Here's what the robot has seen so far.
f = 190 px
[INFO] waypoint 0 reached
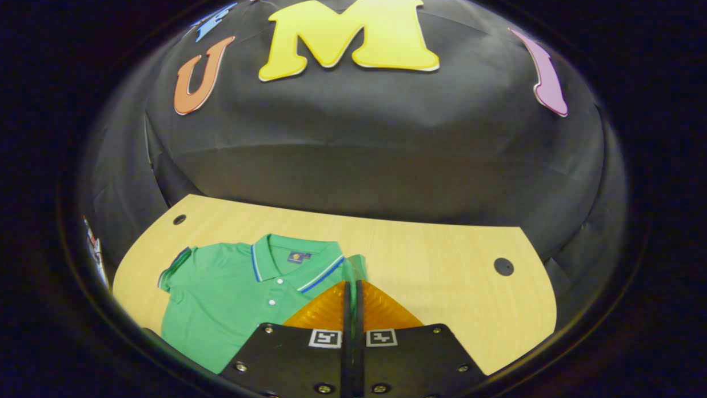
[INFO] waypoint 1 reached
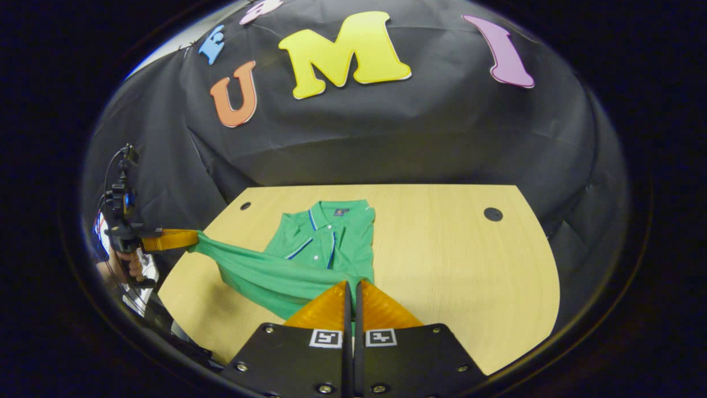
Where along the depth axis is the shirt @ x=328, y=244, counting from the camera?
38cm
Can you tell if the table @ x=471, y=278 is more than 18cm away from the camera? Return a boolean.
True
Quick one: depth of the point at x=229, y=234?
50cm
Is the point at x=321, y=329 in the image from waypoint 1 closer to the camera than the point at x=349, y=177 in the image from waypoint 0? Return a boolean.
True
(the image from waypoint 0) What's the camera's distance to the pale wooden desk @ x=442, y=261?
28cm
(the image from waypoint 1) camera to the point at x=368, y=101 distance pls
43cm
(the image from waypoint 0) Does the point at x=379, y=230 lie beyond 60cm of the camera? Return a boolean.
False
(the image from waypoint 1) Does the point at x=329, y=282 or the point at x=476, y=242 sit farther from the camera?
The point at x=476, y=242
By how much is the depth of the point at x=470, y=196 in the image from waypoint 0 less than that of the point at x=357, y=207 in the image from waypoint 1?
16cm
